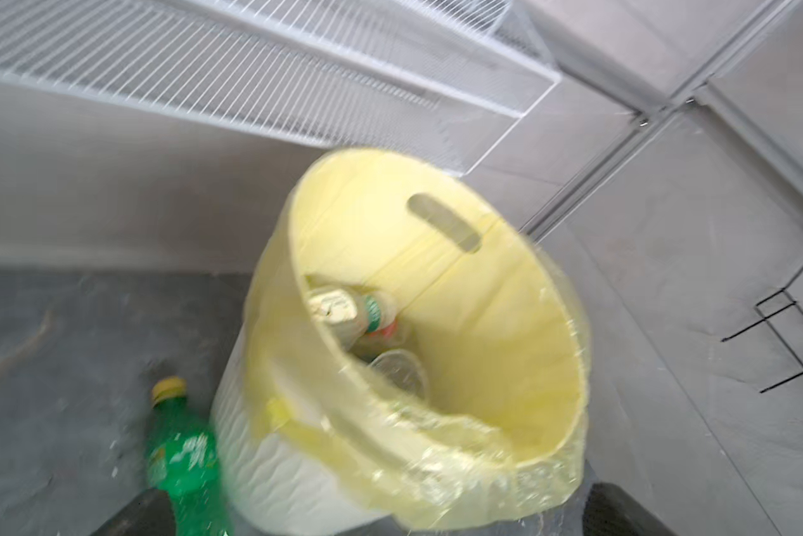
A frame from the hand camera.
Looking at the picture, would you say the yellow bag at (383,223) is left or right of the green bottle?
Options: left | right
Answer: right
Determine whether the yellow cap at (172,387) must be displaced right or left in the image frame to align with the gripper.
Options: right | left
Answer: right
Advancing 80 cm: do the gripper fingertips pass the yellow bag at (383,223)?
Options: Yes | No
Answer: Yes
